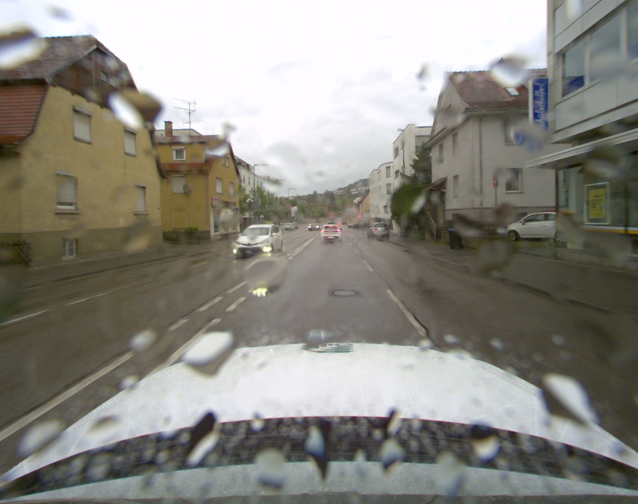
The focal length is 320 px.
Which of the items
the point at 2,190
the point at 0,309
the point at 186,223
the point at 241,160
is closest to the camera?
the point at 0,309

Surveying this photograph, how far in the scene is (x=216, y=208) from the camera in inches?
1184

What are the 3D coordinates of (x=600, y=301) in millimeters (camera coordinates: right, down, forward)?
(5023, 847, 5744)

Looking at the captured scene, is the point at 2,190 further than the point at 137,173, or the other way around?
the point at 137,173

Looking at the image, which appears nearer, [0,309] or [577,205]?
[0,309]

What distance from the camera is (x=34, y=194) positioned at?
12071 millimetres

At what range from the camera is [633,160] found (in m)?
8.83

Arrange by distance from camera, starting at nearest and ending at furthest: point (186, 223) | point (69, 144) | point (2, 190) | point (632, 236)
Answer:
point (632, 236) → point (2, 190) → point (69, 144) → point (186, 223)

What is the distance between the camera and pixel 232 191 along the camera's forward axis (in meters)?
35.2

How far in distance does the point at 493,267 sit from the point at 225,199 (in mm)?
27907

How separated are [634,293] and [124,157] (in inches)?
806

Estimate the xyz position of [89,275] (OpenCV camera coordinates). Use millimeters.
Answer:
(-7846, 747, 11126)

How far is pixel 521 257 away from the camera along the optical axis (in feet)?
40.4

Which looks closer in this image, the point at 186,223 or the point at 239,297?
the point at 239,297

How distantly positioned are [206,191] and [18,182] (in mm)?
17137

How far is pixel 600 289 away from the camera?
659cm

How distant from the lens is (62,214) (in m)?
13.3

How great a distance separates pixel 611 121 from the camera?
8.66 m

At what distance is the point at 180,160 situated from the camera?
94.1 ft

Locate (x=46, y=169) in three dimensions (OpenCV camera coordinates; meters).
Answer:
(-10.79, -3.26, 12.50)

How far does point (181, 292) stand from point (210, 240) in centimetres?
2221

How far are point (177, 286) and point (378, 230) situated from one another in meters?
24.1

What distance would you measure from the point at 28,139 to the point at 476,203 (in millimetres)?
21145
